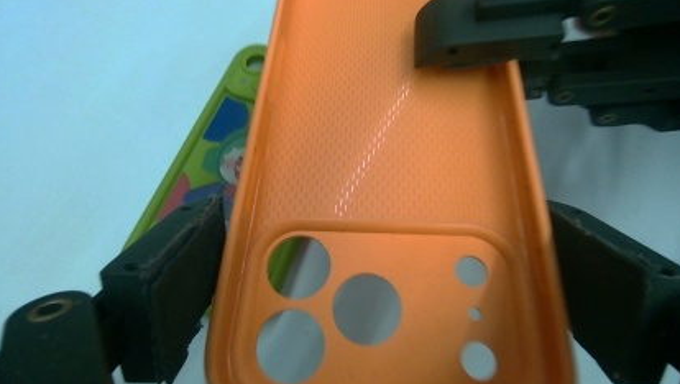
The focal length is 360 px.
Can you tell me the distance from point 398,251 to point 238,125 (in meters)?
0.141

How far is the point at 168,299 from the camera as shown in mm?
62

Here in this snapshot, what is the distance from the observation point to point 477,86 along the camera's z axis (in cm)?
10.0

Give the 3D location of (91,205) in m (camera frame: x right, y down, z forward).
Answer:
(-0.131, 0.007, 0.187)

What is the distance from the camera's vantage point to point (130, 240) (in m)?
0.168

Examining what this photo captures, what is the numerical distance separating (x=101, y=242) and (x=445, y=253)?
175 millimetres

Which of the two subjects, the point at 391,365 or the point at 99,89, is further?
the point at 99,89

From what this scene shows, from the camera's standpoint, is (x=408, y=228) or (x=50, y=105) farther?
(x=50, y=105)

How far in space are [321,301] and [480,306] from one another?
3.5 cm

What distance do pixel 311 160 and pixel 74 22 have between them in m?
0.251

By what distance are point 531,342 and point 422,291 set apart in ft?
0.081

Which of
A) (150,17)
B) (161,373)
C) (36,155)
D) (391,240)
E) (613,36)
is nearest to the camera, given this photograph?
(161,373)

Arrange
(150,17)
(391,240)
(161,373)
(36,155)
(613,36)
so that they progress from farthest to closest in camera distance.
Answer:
(150,17) → (36,155) → (613,36) → (391,240) → (161,373)

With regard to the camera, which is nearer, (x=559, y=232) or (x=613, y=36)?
(x=559, y=232)

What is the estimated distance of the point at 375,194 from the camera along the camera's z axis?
0.285 feet

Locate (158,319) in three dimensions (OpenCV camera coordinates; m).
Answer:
(-0.030, 0.021, 0.059)

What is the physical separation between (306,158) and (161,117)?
15.7 cm

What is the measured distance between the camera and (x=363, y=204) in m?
0.086

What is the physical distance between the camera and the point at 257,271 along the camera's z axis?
0.266ft

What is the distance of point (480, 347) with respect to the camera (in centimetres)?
16.1

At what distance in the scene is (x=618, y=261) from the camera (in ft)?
0.204

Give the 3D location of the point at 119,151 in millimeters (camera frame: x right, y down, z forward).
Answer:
(-124, -23, 200)

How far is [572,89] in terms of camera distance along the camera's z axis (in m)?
0.106
